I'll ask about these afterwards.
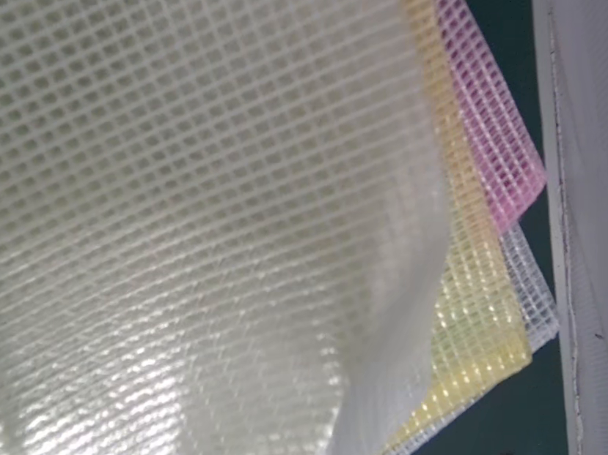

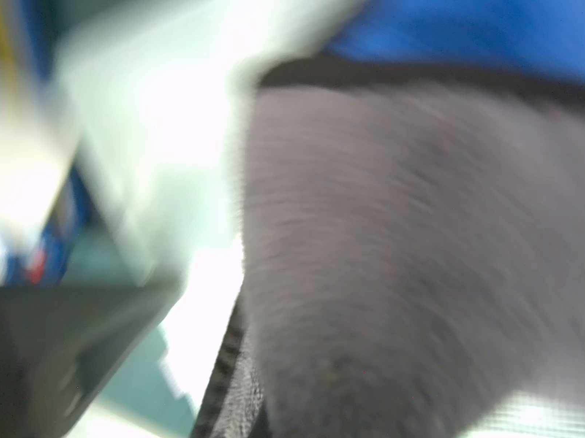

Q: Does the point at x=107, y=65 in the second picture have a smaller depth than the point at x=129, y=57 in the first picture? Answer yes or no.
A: No
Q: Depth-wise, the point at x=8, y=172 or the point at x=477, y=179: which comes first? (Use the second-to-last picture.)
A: point at x=8, y=172
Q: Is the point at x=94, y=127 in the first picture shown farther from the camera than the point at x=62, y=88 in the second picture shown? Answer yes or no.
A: No
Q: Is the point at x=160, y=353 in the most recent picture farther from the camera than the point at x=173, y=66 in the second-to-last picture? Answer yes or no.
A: Yes
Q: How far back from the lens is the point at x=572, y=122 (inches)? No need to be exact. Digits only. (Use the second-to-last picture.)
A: 6
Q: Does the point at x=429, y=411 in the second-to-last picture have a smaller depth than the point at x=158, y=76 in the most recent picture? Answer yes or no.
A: No
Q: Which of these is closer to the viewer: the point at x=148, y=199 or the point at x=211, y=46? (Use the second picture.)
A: point at x=211, y=46
